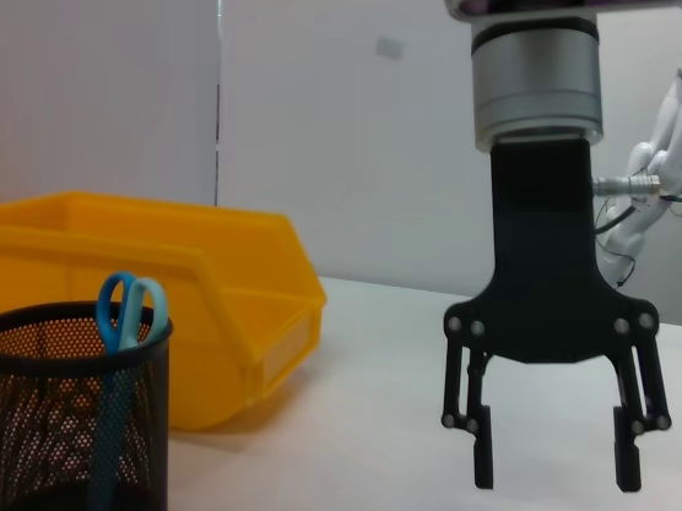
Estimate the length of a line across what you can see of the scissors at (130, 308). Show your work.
Real size: about 3.0 cm
Edges: (118, 272), (138, 331)
Apparent size = sqrt((138 - 118)^2 + (331 - 272)^2) = 62 px
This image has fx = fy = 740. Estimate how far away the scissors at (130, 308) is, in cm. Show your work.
Depth = focal length * real size / apparent size = 740 * 3.0 / 62 = 35.8 cm
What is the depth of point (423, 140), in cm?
82.3
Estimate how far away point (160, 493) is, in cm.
35.2
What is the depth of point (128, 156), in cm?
71.3
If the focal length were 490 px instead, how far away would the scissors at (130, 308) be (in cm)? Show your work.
Depth = focal length * real size / apparent size = 490 * 3.0 / 62 = 23.7 cm
